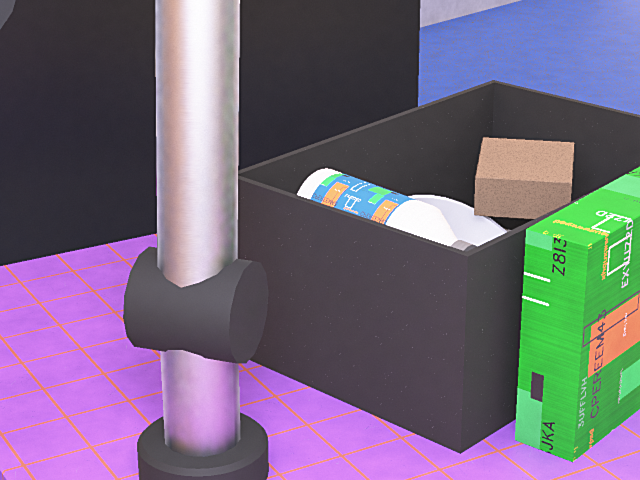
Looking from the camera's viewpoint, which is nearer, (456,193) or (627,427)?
(627,427)

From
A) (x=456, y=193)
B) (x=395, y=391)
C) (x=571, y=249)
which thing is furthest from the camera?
(x=456, y=193)

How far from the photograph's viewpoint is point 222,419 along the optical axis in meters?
1.090

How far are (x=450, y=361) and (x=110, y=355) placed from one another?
341 millimetres

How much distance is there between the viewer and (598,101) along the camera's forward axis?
5.005m

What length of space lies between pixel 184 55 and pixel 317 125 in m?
0.953

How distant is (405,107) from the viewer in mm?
2003

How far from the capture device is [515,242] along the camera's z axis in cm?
114.2

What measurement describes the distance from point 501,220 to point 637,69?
3.967m

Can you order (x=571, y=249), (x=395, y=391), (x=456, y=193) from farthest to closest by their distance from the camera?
1. (x=456, y=193)
2. (x=395, y=391)
3. (x=571, y=249)

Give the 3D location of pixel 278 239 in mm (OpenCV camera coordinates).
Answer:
(-35, 0, 1239)

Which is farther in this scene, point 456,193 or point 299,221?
point 456,193

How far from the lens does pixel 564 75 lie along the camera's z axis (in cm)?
529.1

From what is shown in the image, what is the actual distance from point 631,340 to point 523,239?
125 mm

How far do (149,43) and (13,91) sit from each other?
0.177 m

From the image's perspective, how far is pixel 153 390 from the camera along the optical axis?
1.263 meters

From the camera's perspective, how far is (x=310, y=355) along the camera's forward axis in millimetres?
1254

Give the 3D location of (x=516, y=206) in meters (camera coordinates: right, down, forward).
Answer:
(0.178, -0.030, 1.334)

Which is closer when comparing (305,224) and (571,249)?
(571,249)

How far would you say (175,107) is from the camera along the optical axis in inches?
39.67

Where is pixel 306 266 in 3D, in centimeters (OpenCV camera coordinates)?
(-1.1, 2.2, 122.5)

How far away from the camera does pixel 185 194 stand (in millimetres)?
1024

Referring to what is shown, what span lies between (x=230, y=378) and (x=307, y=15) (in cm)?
88.5
